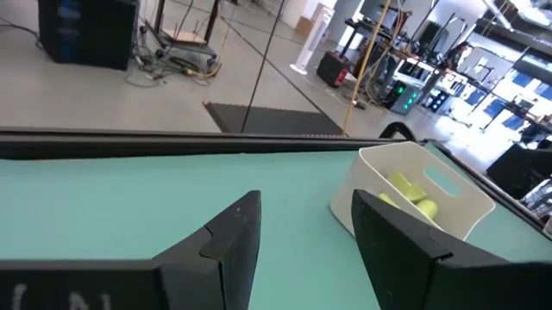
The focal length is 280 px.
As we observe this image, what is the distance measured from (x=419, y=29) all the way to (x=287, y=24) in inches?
102.22

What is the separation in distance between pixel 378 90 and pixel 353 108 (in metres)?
1.002

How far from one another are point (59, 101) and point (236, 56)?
7.298 ft

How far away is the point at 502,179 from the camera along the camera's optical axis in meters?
3.479

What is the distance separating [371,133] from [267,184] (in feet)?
10.241

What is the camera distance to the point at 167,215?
230 mm

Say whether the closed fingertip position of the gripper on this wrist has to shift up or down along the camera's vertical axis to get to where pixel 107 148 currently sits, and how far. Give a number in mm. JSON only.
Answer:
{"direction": "up", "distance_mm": 27}

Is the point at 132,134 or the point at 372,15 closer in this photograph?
the point at 132,134

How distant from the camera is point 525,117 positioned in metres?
3.976

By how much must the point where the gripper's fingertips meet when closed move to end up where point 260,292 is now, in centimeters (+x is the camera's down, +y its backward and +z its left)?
(8.4, -10.3, 2.4)

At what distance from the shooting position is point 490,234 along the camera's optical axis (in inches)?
18.35

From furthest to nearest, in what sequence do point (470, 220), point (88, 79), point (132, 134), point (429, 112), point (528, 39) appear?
point (429, 112), point (528, 39), point (88, 79), point (470, 220), point (132, 134)

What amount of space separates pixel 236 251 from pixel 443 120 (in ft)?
17.725

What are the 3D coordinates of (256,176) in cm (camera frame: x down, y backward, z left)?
(2.2, -32.9, 2.5)

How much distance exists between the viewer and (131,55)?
2200 mm

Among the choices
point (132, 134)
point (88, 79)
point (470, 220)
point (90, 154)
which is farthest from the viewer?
point (88, 79)

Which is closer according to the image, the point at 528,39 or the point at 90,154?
the point at 90,154

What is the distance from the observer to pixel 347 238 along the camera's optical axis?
30.8 centimetres

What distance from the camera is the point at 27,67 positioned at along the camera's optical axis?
163.7cm

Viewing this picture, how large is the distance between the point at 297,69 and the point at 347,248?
4050 millimetres

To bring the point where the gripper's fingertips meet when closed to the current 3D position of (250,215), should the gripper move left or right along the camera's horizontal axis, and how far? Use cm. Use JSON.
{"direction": "left", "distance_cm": 1.8}

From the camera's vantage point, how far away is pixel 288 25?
18.682 feet

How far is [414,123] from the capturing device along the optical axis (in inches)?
165.33

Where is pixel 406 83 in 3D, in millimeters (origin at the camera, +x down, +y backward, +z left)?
(-1155, -4294, -1982)

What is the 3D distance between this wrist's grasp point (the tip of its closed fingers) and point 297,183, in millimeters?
242

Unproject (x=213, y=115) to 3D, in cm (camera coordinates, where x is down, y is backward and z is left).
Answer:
(-31.4, -208.9, 48.5)

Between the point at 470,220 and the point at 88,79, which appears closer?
the point at 470,220
